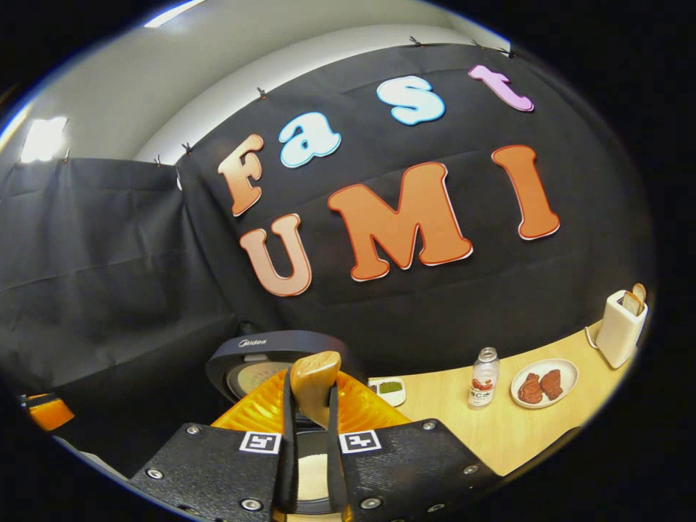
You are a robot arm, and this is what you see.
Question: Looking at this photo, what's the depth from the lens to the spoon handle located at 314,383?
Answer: approximately 10.6 cm

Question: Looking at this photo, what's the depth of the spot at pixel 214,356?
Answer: approximately 23.6 cm

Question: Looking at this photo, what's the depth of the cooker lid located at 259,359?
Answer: approximately 23.0 cm

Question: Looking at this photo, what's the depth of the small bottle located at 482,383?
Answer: approximately 37.2 cm

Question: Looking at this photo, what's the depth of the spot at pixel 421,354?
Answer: approximately 68.5 cm

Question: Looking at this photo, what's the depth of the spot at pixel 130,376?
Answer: approximately 40.1 cm

